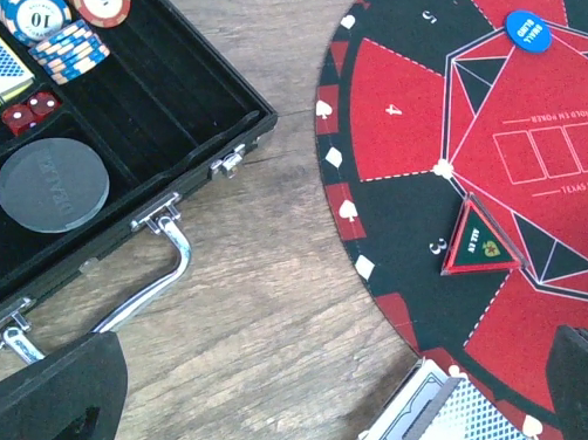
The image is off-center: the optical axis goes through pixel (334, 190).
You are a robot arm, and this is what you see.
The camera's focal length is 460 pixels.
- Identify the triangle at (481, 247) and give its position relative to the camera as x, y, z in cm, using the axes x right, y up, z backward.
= (10.9, -4.2, -33.8)
